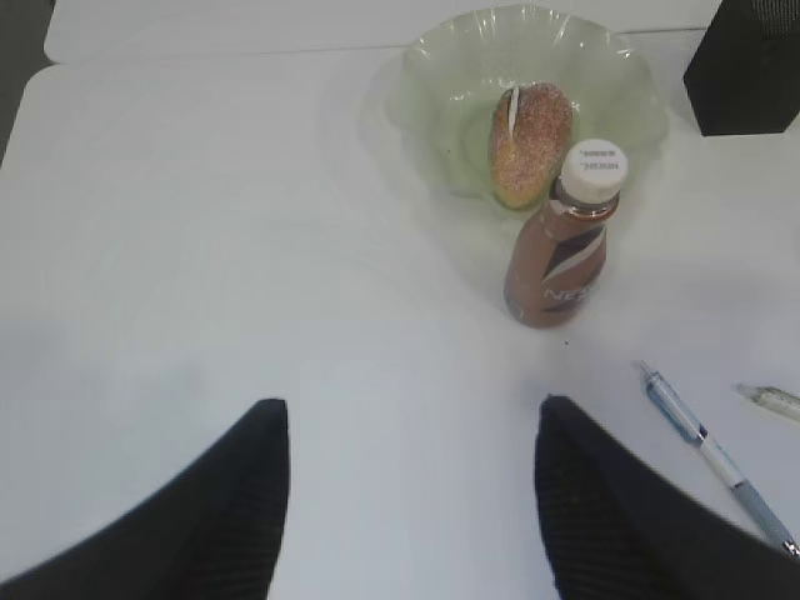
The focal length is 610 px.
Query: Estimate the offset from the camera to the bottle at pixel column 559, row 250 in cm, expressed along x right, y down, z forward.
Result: [9.3, -1.7, 36.2]
